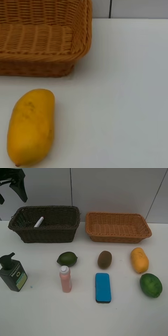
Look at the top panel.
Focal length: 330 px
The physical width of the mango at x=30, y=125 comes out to 5.8 cm.
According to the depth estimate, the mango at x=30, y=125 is 40.6 cm from the camera.
